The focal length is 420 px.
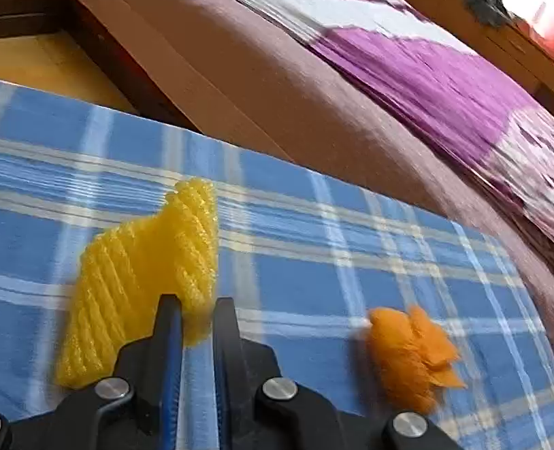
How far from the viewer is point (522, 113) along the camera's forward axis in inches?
48.46

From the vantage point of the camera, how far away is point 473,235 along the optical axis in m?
0.362

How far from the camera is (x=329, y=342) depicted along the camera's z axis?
0.204m

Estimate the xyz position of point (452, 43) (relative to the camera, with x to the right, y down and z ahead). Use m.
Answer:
(0.841, -0.803, 1.685)

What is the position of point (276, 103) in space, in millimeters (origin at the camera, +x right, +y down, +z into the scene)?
(3, -240, 808)

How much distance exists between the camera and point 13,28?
1150mm

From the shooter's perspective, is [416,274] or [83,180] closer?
[83,180]

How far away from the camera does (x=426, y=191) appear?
2.241ft

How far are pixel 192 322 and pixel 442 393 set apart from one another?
171 mm

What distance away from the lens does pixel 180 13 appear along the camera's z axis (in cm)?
89.8

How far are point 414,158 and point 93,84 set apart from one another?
1012mm

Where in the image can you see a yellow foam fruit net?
(139, 282)

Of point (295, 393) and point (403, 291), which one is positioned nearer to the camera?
point (295, 393)

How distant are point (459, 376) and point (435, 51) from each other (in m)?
1.355

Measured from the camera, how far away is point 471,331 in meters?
0.264

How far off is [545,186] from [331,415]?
78.0 cm

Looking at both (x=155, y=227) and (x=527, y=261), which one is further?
(x=527, y=261)

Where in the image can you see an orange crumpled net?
(408, 357)

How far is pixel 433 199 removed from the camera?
2.227 ft
